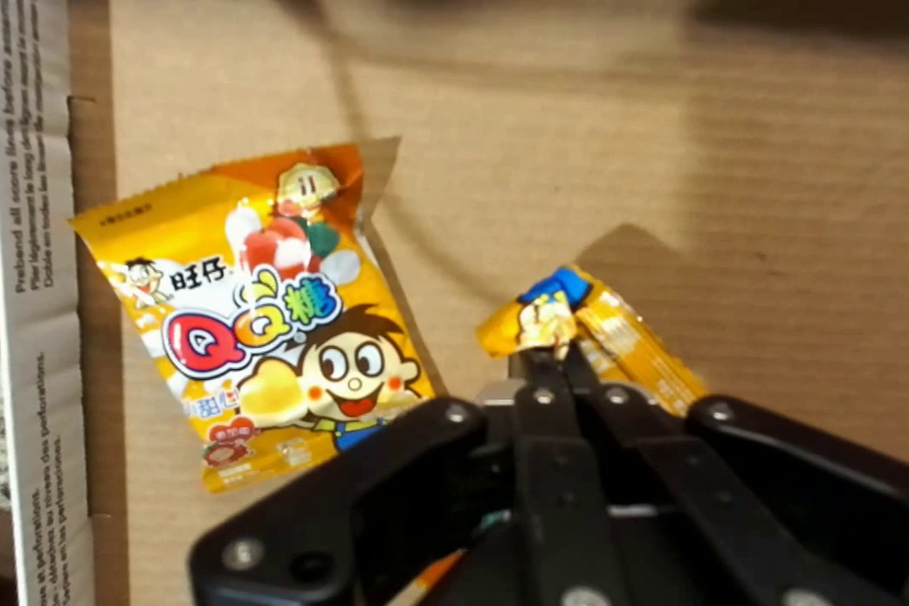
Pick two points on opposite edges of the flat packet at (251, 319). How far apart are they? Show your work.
True size ~ 7.7 cm
Endpoints: (151, 355), (379, 275)
Apparent size = sqrt((379 - 151)**2 + (355 - 275)**2) = 242 px
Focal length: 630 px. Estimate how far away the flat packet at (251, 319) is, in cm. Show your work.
Depth = focal length * true size / apparent size = 630 * 7.7 / 242 = 20.0 cm
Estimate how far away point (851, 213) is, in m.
0.223
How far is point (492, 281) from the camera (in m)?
0.224
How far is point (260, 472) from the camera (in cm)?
22.2
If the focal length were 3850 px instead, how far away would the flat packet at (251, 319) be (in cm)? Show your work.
Depth = focal length * true size / apparent size = 3850 * 7.7 / 242 = 122.5 cm
